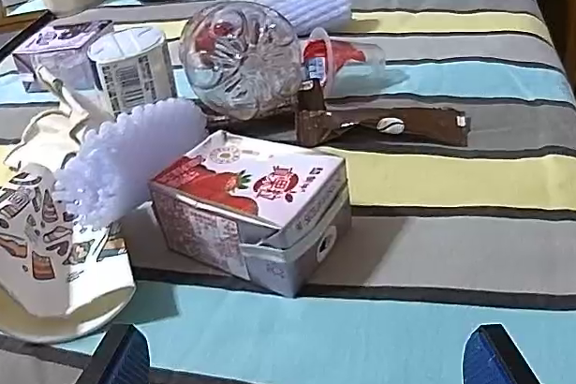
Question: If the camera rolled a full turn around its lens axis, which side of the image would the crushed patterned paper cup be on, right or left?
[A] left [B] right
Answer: [A]

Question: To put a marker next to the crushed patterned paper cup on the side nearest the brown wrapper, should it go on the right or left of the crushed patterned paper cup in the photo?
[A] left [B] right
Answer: [B]

